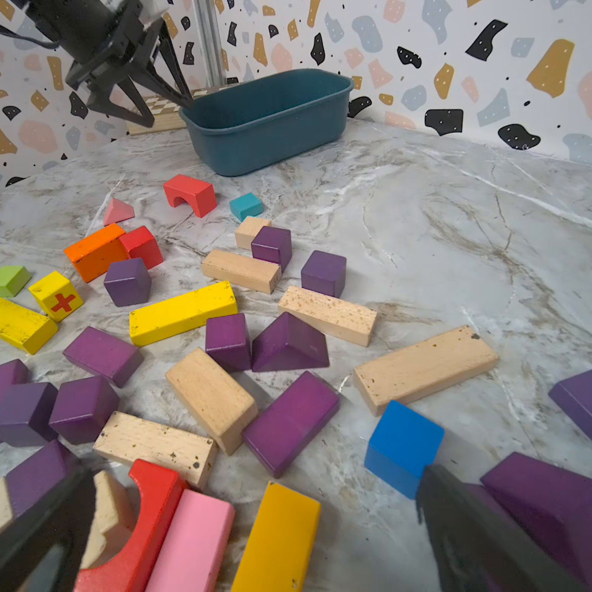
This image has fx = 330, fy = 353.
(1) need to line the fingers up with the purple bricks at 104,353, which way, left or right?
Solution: Left
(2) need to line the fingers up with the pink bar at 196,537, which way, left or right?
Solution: Left
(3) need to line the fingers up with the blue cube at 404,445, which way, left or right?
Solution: Right
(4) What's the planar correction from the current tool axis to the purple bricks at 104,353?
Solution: Left: 0.123m, then down: 0.068m
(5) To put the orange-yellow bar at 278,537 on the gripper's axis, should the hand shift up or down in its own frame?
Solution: Down
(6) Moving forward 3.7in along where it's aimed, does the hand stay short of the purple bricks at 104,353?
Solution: Yep
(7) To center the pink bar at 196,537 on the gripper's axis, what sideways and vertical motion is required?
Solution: Left: 0.032m, then down: 0.088m
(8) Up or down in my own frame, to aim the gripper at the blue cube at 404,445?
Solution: Down
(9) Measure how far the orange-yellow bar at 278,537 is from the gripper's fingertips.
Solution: About 0.092m
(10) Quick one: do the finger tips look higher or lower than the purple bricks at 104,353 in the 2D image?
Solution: Lower
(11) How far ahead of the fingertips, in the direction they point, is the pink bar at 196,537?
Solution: About 0.035m
